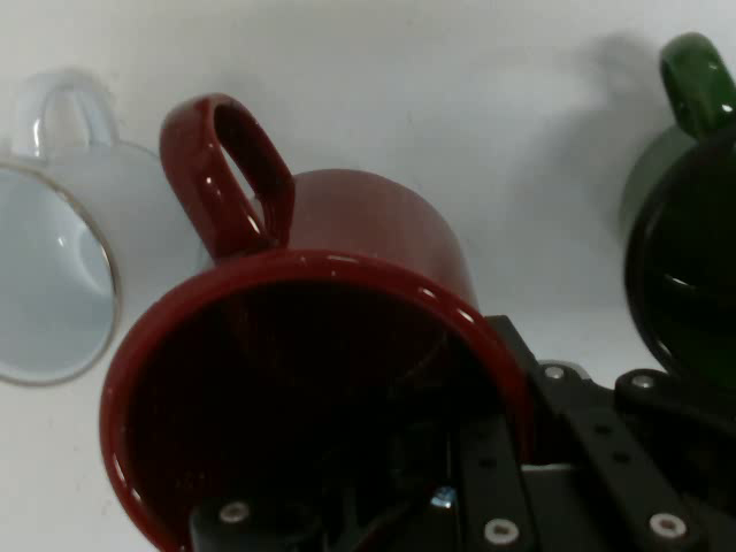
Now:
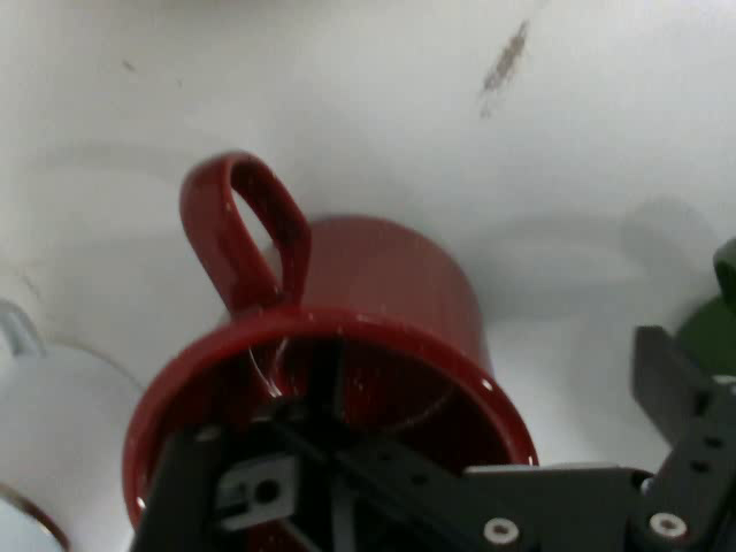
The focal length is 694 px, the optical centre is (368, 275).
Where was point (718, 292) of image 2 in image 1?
[675, 124]
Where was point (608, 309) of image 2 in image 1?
[577, 138]
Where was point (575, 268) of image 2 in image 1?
[548, 96]
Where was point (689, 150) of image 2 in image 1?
out of view
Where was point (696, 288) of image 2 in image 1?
[656, 119]
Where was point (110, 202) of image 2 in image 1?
[170, 22]
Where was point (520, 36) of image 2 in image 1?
out of view
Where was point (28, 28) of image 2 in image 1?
out of view
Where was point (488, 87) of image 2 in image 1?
out of view
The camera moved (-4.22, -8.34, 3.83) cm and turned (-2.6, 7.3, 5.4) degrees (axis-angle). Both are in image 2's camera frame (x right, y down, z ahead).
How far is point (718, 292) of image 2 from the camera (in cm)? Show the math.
Match in image 1: (675, 124)
Lens distortion: small
Corrected for the turn = (675, 124) rotated by (2.6, -7.3, -5.4) degrees = (561, 75)
Parallax in y = 75 - 292 = -217 px
Pixels from centre = 75 - 275 = -200 px
Depth = (focal length * move down - pixels from centre * move ahead) / parallax = (694 * (-8.34) - (-200) * 3.83) / (-217) = (-5787.96 - (-766)) / (-217) = -5021.96 / (-217) = 23.1 cm
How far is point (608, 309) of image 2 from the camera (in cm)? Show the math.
Match in image 1: (577, 138)
Lens distortion: small
Corrected for the turn = (577, 138) rotated by (2.6, -7.3, -5.4) degrees = (471, 95)
Parallax in y = 95 - 309 = -214 px
Pixels from centre = 95 - 275 = -180 px
Depth = (focal length * move down - pixels from centre * move ahead) / parallax = (694 * (-8.34) - (-180) * 3.83) / (-214) = (-5787.96 - (-689.4)) / (-214) = -5098.56 / (-214) = 23.8 cm
